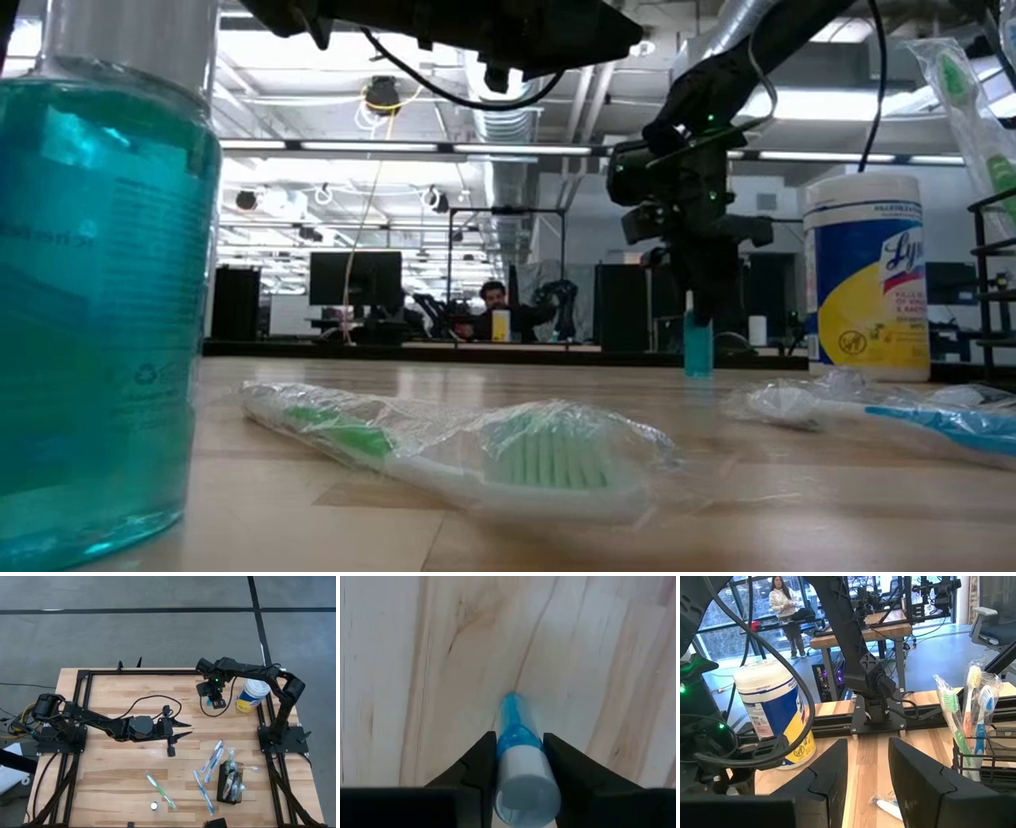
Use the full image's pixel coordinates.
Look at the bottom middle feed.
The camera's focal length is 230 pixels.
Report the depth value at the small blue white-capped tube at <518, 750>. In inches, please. Roughly 3.2 in.
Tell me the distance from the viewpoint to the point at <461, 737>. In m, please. Roughly 0.162 m.
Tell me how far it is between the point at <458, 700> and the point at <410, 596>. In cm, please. Roughly 7.2 cm.
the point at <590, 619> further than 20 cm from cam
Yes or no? No.
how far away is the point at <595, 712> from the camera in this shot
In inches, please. Roughly 6.2 in.
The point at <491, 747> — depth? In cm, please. Roughly 8.6 cm.
